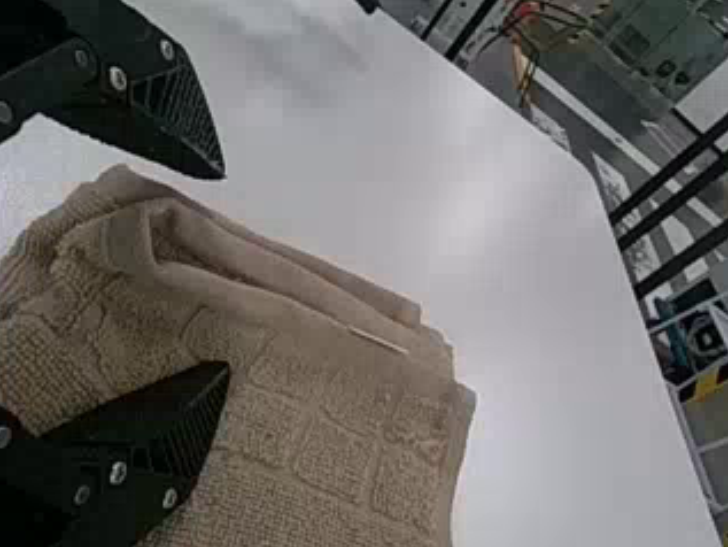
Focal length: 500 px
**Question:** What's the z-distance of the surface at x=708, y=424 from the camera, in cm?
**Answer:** 191.6 centimeters.

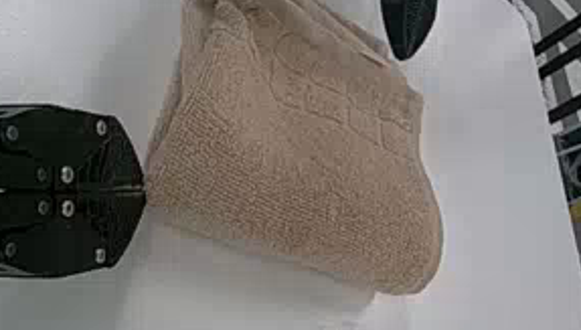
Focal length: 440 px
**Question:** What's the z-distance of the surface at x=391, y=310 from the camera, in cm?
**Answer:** 27.8 centimeters.

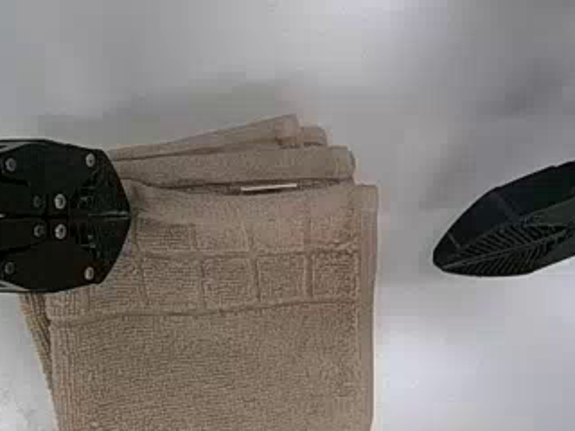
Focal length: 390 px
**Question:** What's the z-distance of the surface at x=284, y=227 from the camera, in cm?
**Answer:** 22.3 centimeters.

